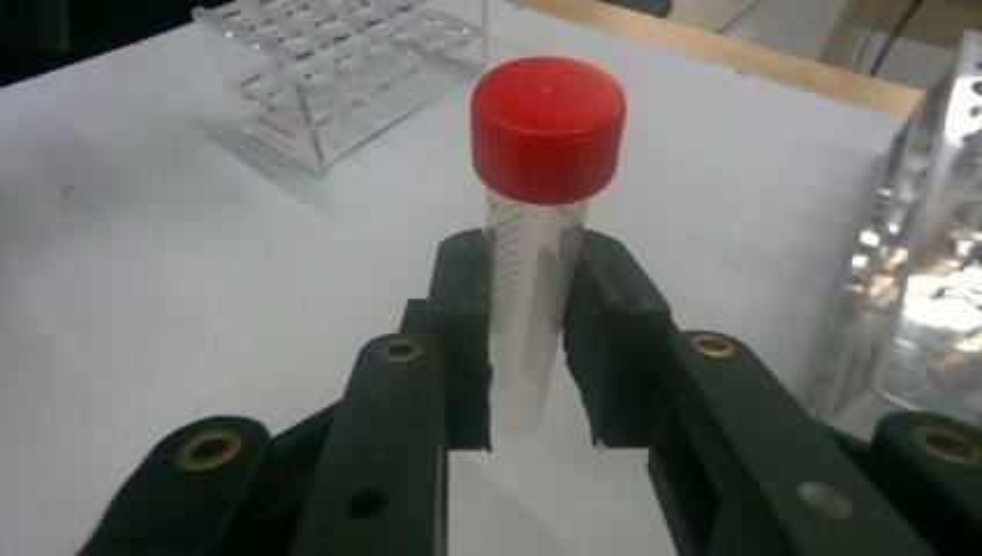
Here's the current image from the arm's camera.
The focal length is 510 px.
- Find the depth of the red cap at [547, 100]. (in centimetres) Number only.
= 6
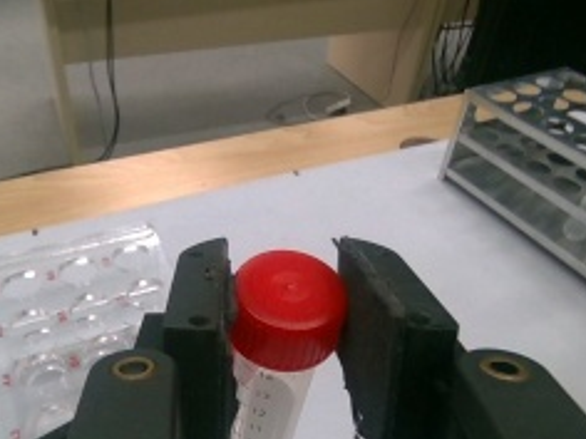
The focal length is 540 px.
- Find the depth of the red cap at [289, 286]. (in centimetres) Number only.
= 10
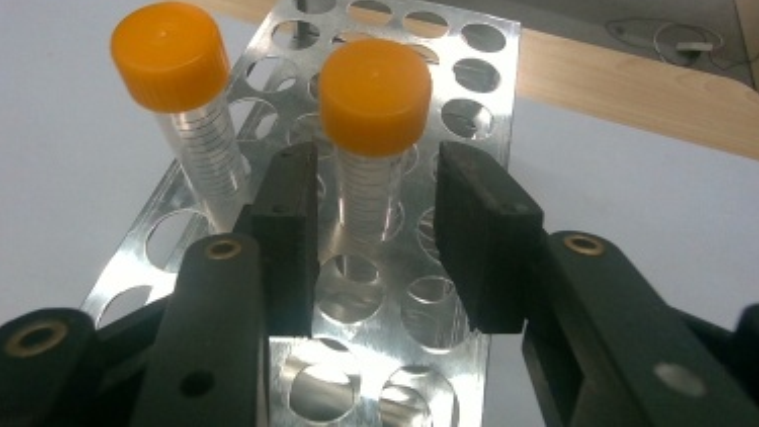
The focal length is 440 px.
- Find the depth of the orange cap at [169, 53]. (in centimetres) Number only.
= 8
